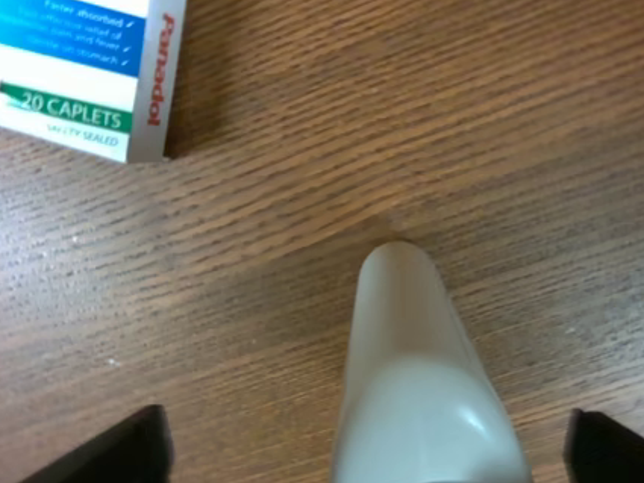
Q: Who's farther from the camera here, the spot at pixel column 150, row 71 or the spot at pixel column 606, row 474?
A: the spot at pixel column 150, row 71
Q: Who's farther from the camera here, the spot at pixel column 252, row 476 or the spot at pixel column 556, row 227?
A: the spot at pixel column 252, row 476
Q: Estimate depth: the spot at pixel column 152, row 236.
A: approx. 16.4 centimeters
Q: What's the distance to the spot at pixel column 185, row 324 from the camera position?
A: approx. 16.9 centimeters
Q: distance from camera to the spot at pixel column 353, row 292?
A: approx. 16.1 centimeters
